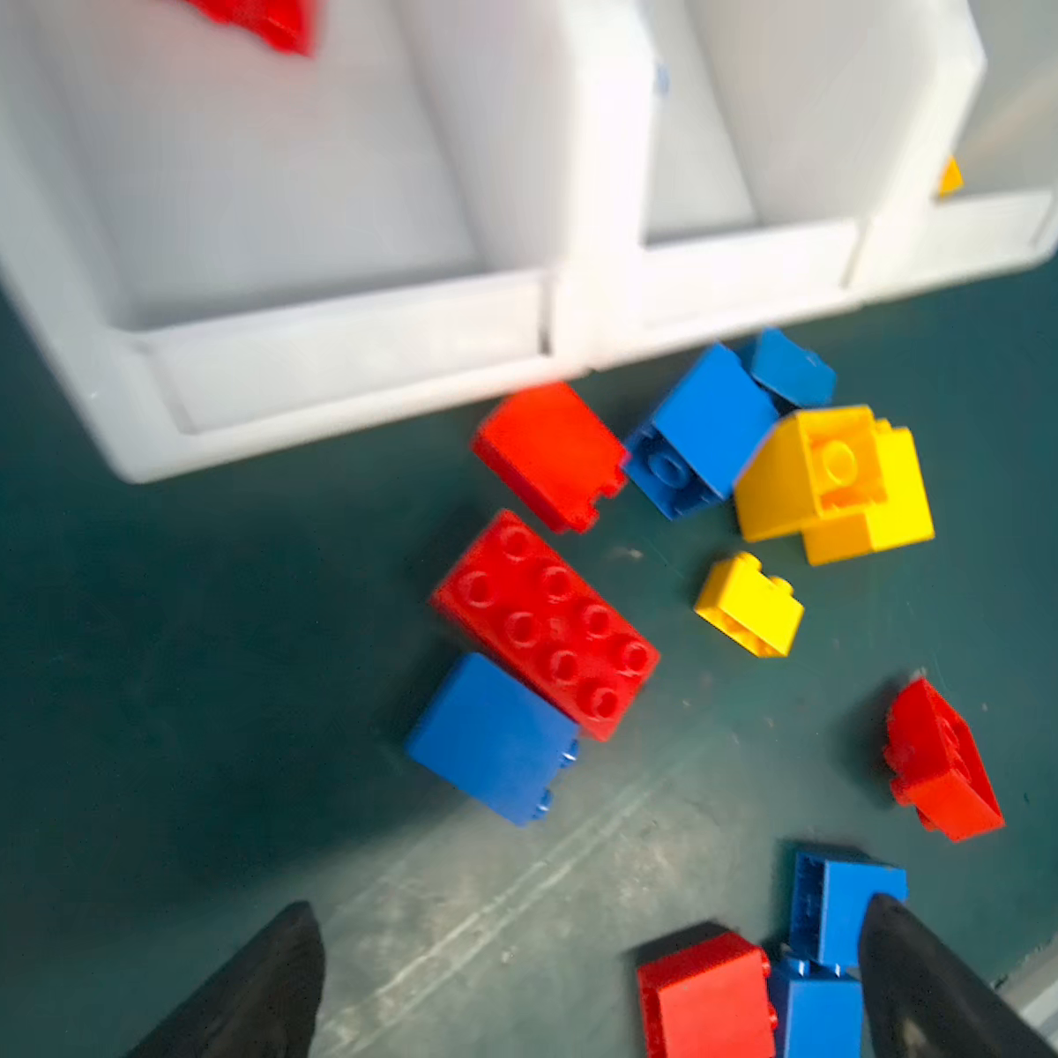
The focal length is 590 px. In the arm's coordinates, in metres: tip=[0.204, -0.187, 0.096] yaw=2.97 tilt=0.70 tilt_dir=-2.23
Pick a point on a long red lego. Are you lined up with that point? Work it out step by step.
Long red lego: at (545, 623)
Going straight down, the gripper lands at: (483, 809)
Error right in the picture ~ 0.016 m
Error up in the picture ~ 0.047 m
Picture right, in the arm's axes = (cos(yaw), sin(yaw)) = (cos(2.97), sin(2.97)) = (-0.985, 0.171)
Picture up, in the arm's axes = (-sin(yaw), cos(yaw)) = (-0.171, -0.985)
Move = error right * picture right + error up * picture up = 0.016 * (-0.985, 0.171) + 0.047 * (-0.171, -0.985) = (-0.024, -0.044) m
Target = tip + move = (0.204, -0.187) + (-0.024, -0.044) = (0.180, -0.231) m
Distance to move = sqrt((-0.024)**2 + (-0.044)**2) = 0.050 m
Lined up (within 0.02 m)? 0.050 >= 0.02, so no
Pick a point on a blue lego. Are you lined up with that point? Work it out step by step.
Blue lego: at (489, 737)
Going straight down, the gripper lands at: (483, 809)
Error right in the picture ~ 0.002 m
Error up in the picture ~ 0.019 m
Picture right, in the arm's axes = (cos(yaw), sin(yaw)) = (cos(2.97), sin(2.97)) = (-0.985, 0.171)
Picture up, in the arm's axes = (-sin(yaw), cos(yaw)) = (-0.171, -0.985)
Move = error right * picture right + error up * picture up = 0.002 * (-0.985, 0.171) + 0.019 * (-0.171, -0.985) = (-0.005, -0.018) m
Target = tip + move = (0.204, -0.187) + (-0.005, -0.018) = (0.199, -0.205) m
Distance to move = sqrt((-0.005)**2 + (-0.018)**2) = 0.019 m
Lined up (within 0.02 m)? 0.019 < 0.02, so yes
